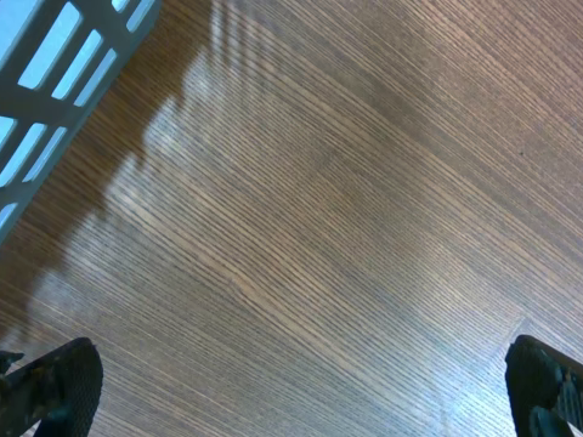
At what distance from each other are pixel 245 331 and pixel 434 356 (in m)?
0.12

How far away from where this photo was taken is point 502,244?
240 millimetres

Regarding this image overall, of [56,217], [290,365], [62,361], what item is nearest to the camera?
[62,361]

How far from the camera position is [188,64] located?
0.21 metres

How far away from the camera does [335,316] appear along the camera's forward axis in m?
0.23

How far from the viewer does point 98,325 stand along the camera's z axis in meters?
0.22

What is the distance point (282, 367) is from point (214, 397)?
0.04 m

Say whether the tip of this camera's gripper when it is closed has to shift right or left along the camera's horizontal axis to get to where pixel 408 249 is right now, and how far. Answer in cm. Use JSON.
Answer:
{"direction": "right", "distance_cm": 6.7}

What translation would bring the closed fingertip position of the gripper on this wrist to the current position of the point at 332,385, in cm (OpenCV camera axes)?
(2.2, 6.7, 14.1)

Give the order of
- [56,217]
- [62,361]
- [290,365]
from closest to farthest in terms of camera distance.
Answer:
[62,361], [56,217], [290,365]

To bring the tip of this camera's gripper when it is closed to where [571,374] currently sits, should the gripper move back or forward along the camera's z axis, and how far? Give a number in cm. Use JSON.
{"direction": "back", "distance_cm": 2.3}

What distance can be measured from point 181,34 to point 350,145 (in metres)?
0.11

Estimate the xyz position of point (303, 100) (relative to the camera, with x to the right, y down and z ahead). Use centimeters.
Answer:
(0.7, -6.6, 21.9)

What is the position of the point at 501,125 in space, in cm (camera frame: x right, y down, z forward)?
(12.7, -5.6, 23.3)

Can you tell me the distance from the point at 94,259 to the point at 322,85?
0.514 ft

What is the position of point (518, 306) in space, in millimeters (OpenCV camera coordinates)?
(145, 56, 245)

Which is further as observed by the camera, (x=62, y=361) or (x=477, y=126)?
(x=477, y=126)

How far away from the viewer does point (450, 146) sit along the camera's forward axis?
23.0 centimetres

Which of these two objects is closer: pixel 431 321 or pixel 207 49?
pixel 207 49

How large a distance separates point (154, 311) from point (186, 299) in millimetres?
18

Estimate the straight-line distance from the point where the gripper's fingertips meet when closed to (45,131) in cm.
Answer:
12.7

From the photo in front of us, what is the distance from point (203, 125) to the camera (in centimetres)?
21.5

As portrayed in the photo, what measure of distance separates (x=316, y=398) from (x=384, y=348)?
0.05 m

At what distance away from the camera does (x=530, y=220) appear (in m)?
0.24

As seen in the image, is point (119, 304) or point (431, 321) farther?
point (431, 321)

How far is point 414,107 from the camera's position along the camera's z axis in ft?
0.74

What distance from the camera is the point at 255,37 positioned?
0.702 ft
